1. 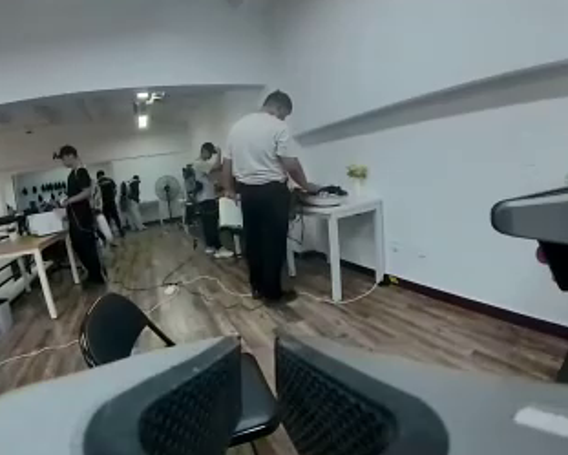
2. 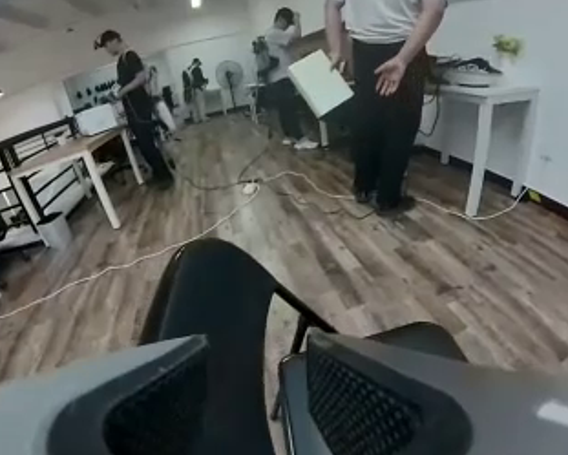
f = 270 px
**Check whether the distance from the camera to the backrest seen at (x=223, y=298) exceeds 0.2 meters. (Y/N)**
Y

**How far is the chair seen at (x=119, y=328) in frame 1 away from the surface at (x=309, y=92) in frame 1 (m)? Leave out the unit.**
2.71

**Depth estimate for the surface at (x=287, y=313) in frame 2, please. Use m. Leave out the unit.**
1.22

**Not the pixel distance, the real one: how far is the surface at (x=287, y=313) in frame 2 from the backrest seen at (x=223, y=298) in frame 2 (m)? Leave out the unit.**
0.93

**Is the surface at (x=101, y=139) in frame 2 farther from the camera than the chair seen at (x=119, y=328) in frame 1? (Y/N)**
Y

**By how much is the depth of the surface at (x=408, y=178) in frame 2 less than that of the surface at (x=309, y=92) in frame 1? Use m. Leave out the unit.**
0.50

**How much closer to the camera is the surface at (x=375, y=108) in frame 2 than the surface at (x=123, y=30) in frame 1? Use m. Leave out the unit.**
0.68

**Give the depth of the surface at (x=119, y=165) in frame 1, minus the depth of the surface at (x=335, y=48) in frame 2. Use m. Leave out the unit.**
4.37

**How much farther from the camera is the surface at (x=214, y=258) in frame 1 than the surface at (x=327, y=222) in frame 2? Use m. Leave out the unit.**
2.07

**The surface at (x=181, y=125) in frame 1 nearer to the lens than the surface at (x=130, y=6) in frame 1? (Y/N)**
N

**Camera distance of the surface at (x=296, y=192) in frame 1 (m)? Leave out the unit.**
2.41

